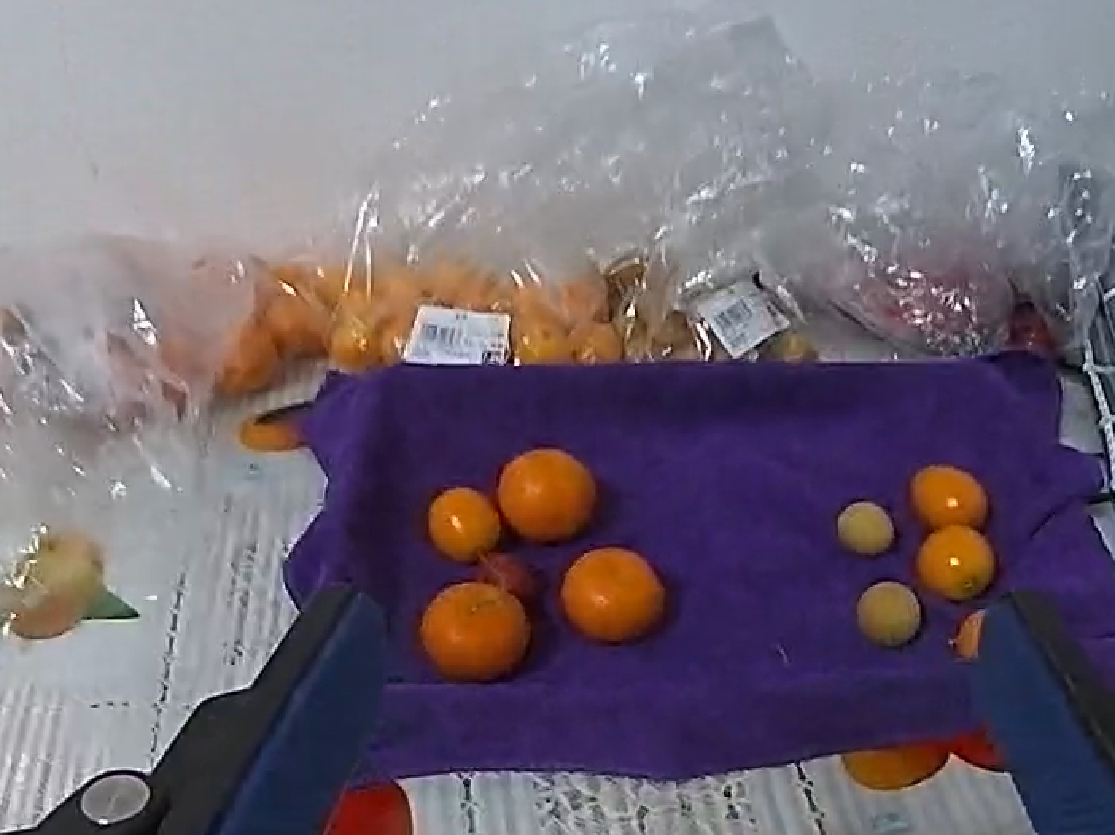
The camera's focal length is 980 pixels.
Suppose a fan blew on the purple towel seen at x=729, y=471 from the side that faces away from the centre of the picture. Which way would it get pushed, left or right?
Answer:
left
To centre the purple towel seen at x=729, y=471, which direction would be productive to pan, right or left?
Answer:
right
